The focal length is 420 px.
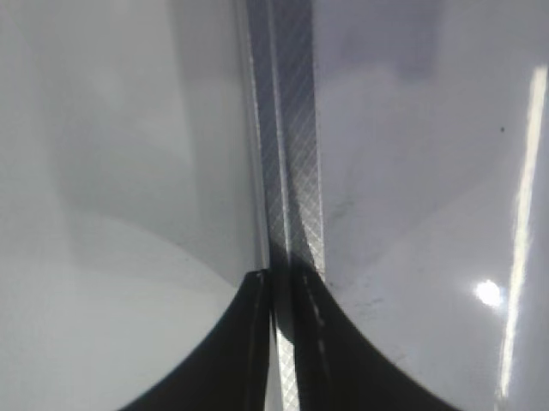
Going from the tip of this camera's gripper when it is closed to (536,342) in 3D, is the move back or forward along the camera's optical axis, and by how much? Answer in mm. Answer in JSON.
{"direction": "forward", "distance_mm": 27}

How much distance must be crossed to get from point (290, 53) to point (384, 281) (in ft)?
0.237

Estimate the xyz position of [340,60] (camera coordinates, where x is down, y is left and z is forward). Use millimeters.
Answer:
(-32, -16, 103)

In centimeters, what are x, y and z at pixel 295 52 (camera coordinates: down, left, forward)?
(-3.3, -0.5, 10.0)

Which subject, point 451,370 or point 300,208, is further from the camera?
point 451,370

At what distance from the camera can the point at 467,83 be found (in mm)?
111

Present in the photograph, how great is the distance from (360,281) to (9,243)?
96 mm

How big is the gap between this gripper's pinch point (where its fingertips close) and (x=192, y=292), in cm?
2.7

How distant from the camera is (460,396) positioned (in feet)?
0.496

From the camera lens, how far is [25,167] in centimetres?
10.4

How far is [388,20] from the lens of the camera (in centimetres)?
10.2

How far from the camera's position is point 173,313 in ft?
0.412

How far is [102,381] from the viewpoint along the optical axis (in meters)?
0.128

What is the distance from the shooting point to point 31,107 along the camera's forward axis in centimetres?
10.0

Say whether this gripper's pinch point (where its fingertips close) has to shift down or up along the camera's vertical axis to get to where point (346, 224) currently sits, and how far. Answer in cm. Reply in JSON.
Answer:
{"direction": "up", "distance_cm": 2.2}

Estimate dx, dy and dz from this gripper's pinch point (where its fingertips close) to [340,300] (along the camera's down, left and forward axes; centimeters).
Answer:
(0.1, -1.8, 0.7)

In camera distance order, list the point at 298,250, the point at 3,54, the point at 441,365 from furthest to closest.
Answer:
the point at 441,365 > the point at 298,250 > the point at 3,54

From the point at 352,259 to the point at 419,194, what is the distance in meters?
0.026

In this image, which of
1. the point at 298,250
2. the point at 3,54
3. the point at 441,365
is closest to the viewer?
the point at 3,54

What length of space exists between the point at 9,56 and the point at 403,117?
95 millimetres

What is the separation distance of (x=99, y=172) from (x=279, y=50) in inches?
2.14

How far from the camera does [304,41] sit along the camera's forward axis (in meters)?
0.100

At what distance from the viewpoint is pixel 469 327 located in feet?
0.459

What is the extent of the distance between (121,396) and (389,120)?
0.115 m

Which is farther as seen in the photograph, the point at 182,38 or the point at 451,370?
the point at 451,370

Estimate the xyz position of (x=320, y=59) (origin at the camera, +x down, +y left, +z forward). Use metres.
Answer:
(-0.032, -0.011, 0.102)
